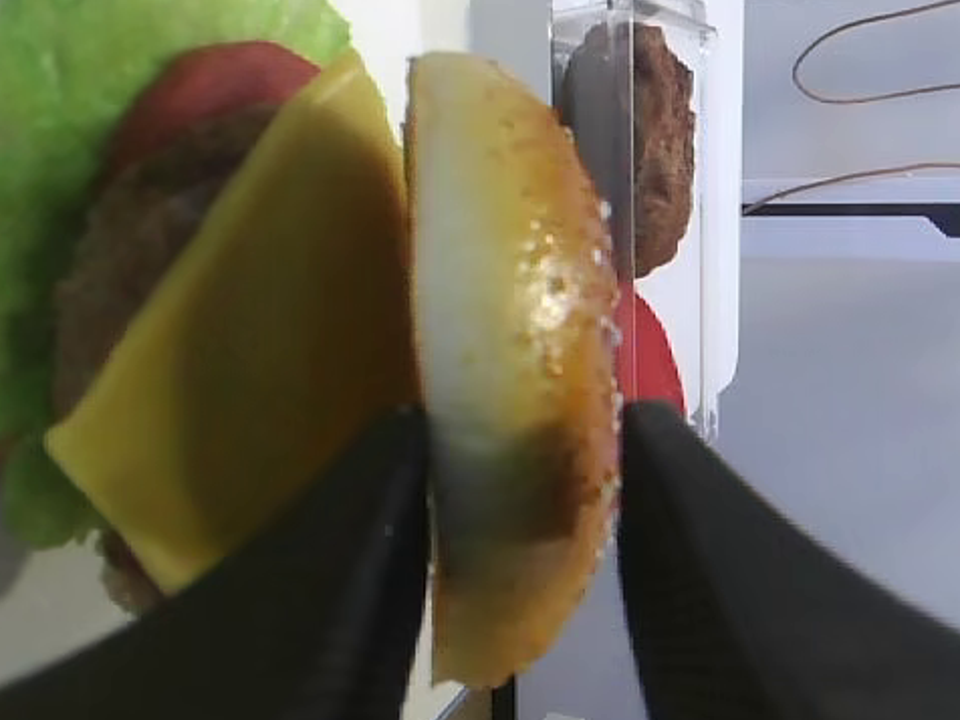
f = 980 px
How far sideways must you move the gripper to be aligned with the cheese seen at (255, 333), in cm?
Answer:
It's 3.6 cm left.
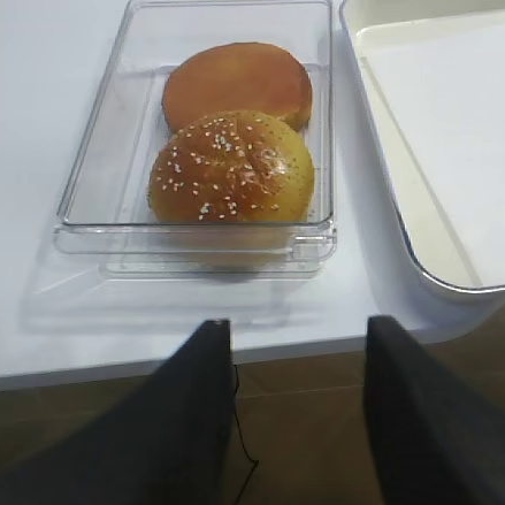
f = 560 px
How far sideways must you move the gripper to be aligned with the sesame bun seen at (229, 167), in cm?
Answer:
It's 3.1 cm left.
